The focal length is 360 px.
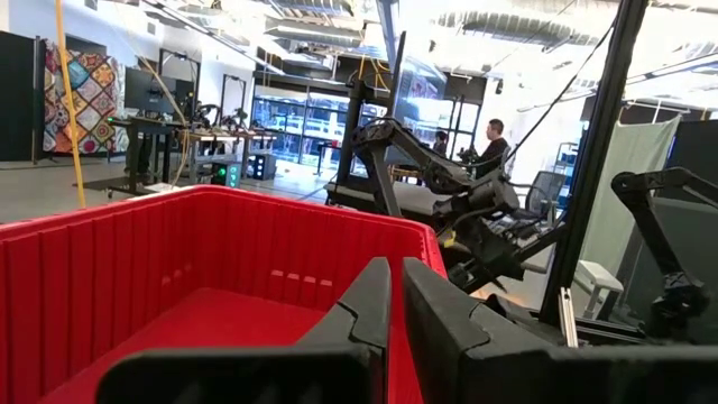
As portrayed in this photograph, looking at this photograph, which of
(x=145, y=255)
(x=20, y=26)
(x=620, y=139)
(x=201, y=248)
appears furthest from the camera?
(x=20, y=26)

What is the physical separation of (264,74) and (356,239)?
609.4 centimetres

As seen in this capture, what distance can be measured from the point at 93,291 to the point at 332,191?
3.216ft

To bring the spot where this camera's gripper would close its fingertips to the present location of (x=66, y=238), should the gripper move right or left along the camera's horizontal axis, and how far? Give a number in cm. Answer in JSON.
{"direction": "left", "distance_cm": 31.6}

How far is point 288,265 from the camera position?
663 millimetres

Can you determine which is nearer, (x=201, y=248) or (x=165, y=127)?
(x=201, y=248)

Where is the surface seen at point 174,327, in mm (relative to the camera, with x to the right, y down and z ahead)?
(-278, 180, 535)

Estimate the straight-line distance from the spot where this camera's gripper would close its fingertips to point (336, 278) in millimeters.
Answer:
564

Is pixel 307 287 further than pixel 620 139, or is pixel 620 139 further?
pixel 620 139

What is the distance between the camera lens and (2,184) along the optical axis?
13.199 ft

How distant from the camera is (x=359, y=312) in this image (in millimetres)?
70

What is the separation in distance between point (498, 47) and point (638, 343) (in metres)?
5.75

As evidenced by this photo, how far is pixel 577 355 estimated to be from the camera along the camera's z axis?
0.04 meters

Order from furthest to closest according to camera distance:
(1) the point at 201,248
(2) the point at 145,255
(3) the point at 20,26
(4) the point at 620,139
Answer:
(3) the point at 20,26
(4) the point at 620,139
(1) the point at 201,248
(2) the point at 145,255

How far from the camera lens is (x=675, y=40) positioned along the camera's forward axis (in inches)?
167.46

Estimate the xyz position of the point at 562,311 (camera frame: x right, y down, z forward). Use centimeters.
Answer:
(41.9, 22.0, 75.3)

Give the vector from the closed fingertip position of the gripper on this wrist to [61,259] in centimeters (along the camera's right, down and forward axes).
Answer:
(-31.9, 3.6, 26.0)

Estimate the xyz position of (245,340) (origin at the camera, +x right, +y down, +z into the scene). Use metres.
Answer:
(-0.174, 0.200, 0.538)

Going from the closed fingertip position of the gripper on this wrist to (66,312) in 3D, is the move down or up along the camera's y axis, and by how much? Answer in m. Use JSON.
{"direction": "down", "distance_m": 0.094}

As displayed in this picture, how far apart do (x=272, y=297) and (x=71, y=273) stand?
0.34m

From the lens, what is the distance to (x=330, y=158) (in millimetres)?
5957

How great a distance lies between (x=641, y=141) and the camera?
139.33 inches

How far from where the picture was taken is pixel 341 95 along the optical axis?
6.03m

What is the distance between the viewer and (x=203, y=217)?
640mm

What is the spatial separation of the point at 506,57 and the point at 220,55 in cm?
450.2

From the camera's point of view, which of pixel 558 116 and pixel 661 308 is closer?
pixel 661 308

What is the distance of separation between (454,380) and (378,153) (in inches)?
31.20
